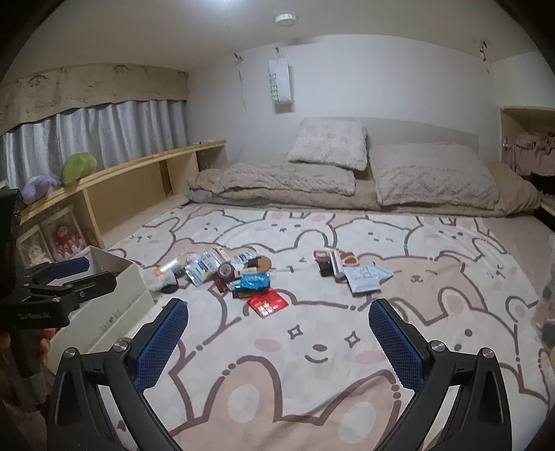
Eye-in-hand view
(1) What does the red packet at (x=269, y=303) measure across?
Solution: 63mm
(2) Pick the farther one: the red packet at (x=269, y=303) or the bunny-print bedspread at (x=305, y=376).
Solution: The red packet
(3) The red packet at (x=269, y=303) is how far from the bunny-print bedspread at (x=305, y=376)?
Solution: 182mm
